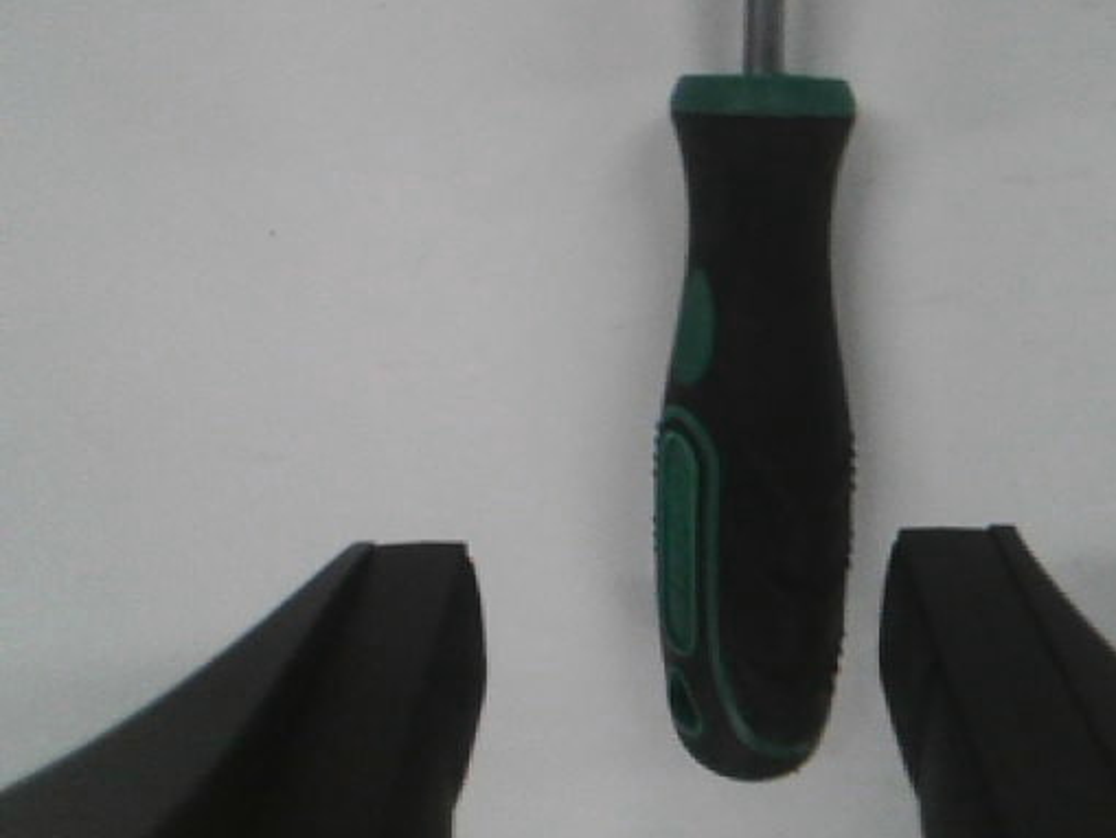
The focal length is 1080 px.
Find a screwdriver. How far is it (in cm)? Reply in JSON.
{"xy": [753, 470], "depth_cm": 15.6}
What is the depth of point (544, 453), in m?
0.19
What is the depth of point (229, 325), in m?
0.20
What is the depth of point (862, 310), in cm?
17.8
